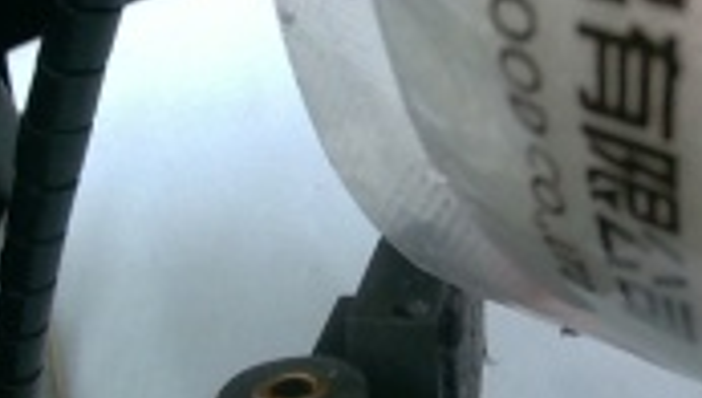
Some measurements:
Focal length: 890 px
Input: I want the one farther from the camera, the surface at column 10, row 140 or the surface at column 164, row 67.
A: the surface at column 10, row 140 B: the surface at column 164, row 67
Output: B
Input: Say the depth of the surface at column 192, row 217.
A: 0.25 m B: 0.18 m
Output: A
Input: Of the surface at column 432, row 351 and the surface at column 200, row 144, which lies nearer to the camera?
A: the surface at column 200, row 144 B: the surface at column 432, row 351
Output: B
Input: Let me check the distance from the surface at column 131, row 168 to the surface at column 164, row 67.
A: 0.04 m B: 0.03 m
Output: A
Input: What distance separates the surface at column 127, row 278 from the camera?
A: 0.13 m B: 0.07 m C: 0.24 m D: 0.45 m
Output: C
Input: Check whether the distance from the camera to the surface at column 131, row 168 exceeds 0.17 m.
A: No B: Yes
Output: B
